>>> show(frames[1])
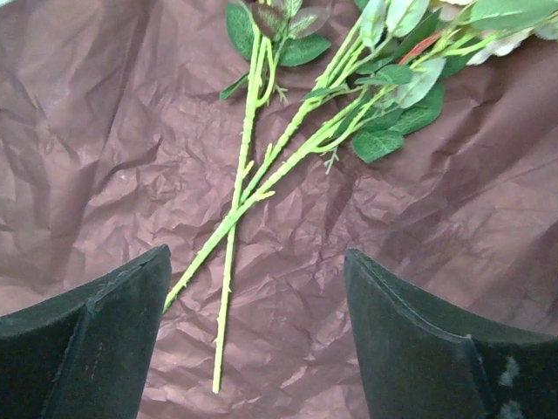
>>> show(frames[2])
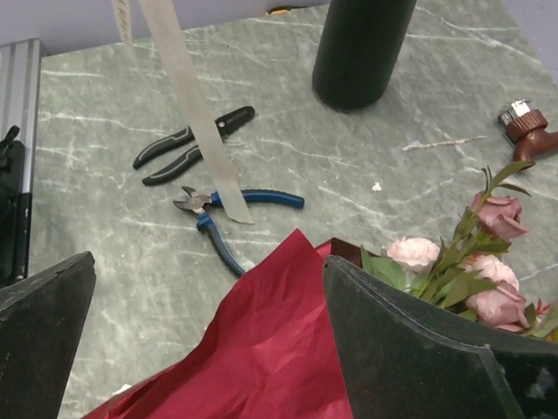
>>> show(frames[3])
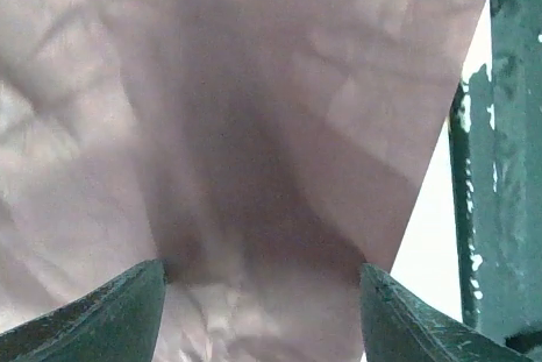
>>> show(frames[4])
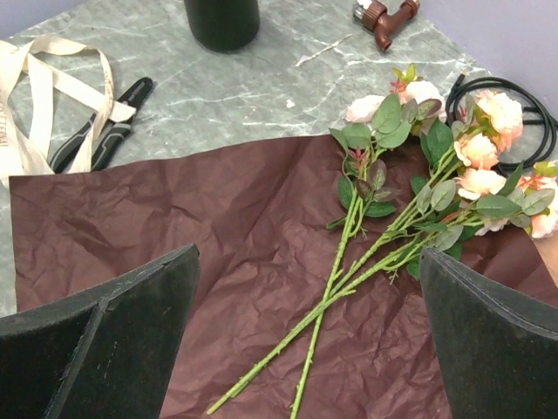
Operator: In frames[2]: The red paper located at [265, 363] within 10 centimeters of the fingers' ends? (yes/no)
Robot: No.
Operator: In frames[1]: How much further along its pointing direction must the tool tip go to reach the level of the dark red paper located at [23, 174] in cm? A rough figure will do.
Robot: 12
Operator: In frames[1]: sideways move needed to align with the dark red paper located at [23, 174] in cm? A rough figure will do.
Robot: 18 left
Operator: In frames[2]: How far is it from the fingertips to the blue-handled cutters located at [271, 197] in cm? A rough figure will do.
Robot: 33
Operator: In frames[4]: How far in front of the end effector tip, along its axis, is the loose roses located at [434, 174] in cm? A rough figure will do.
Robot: 24
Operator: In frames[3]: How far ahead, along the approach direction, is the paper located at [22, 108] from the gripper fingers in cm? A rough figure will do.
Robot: 3
